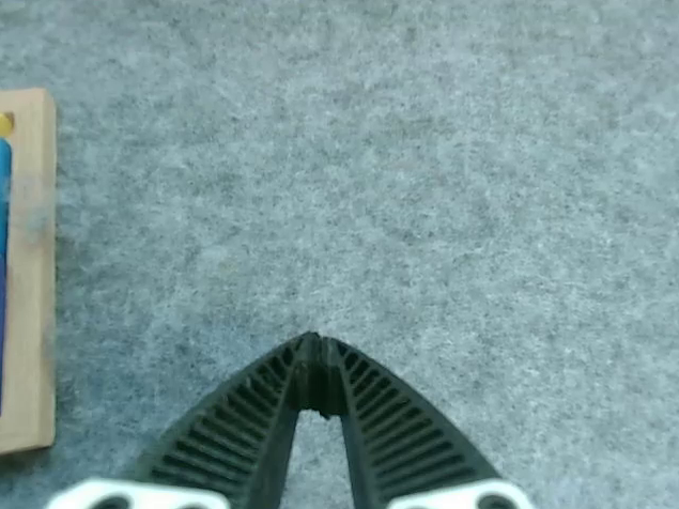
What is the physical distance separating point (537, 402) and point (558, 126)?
0.103 m

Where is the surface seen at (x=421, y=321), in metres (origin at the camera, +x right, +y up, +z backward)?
(0.027, -0.022, -0.157)

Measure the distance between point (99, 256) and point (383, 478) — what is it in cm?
12.2

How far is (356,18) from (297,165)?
0.233 ft

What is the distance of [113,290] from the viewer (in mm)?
157

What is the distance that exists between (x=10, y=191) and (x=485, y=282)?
159 millimetres

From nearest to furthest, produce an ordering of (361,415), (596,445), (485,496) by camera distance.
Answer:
(485,496)
(361,415)
(596,445)

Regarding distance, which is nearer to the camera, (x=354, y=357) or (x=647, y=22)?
(x=354, y=357)

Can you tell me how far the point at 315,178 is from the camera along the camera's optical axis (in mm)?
173

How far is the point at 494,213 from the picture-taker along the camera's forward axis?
17.1cm

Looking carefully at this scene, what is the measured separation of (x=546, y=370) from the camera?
0.153m

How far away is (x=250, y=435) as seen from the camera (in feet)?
0.302

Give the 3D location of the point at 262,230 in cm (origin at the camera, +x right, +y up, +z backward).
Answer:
(-2.6, 0.8, -16.5)

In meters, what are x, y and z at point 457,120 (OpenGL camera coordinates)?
(0.045, 0.051, -0.183)

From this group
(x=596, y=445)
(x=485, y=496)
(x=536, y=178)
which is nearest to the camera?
(x=485, y=496)

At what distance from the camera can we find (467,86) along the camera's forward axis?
188 millimetres

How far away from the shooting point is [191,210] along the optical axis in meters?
0.167

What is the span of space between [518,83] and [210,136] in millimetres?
120

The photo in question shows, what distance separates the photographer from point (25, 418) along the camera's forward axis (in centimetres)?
13.5

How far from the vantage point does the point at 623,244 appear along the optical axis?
0.168m

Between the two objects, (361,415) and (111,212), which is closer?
(361,415)

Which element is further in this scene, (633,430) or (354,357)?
(633,430)

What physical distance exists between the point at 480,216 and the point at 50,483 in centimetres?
15.7
